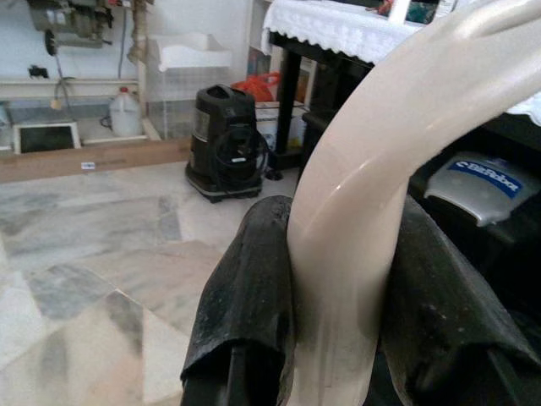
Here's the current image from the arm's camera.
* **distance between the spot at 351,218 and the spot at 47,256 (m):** 1.275
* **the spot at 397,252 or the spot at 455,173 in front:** spot at 397,252
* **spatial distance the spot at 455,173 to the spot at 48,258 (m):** 1.206
